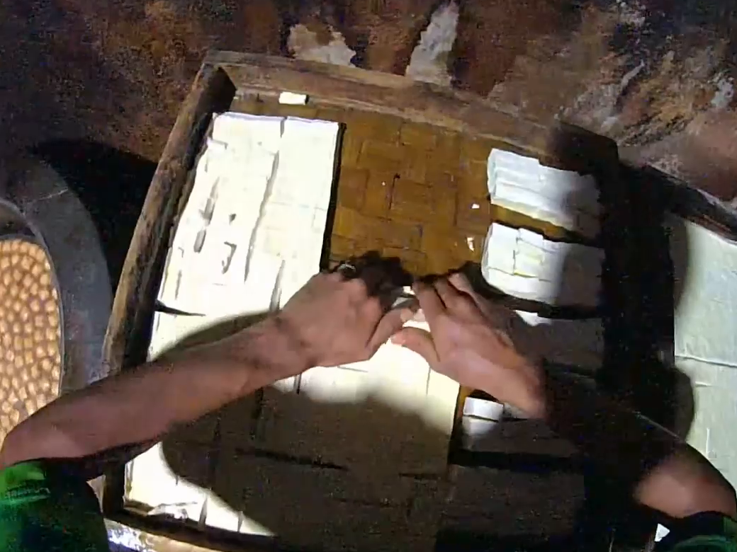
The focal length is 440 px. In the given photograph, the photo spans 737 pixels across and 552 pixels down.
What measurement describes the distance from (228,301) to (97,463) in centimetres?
23.8

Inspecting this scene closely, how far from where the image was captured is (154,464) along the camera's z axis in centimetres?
38.7

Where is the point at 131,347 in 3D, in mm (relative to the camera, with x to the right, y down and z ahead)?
(-245, 72, 401)

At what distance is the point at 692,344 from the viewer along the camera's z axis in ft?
1.76

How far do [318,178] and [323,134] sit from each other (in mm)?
63

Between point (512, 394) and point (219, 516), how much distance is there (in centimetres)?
31.8

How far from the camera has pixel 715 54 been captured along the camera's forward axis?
0.65 m

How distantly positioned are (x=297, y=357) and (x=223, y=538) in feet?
0.71

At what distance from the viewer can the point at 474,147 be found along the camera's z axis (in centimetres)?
59.1

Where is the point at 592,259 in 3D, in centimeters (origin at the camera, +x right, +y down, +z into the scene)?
(29.8, -2.5, 52.6)

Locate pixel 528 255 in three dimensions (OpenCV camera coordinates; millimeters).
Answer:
(190, -25, 495)

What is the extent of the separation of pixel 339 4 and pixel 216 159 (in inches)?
18.30

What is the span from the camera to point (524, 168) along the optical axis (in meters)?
0.54

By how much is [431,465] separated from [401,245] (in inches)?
10.06

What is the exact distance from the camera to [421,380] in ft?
1.49

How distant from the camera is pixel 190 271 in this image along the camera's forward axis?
0.46 metres

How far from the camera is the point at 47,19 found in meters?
0.76

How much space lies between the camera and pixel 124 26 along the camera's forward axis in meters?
0.76
